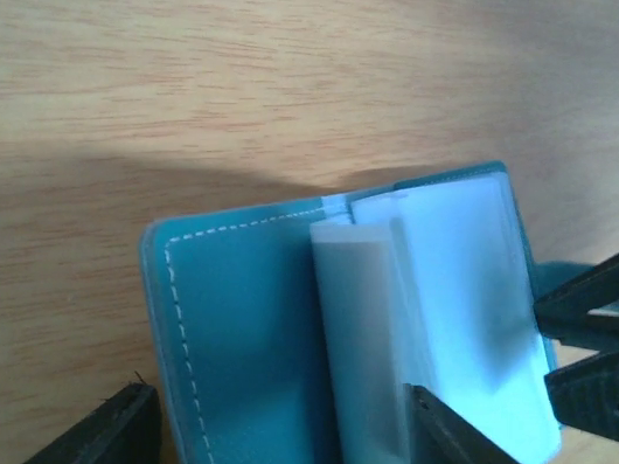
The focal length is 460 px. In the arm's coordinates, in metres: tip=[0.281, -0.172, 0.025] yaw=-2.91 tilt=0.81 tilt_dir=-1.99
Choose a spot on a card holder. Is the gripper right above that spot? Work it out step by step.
Card holder: pixel (231, 290)
Where the gripper would land: (276, 411)
Gap right in the picture ~ -0.015 m
Gap up in the picture ~ 0.025 m
Picture right, in the arm's axes = (cos(yaw), sin(yaw)) = (cos(-2.91), sin(-2.91)) = (-0.973, -0.230)
Picture up, in the arm's axes = (-sin(yaw), cos(yaw)) = (0.230, -0.973)
Move = gap right * picture right + gap up * picture up = -0.015 * (-0.973, -0.230) + 0.025 * (0.230, -0.973) = (0.020, -0.021) m
New position = tip + move = (0.281, -0.172) + (0.020, -0.021) = (0.301, -0.193) m
Distance to move = sqrt(0.020**2 + (-0.021)**2) = 0.029 m
Lined up (within 0.02 m)? 0.029 >= 0.02, so no
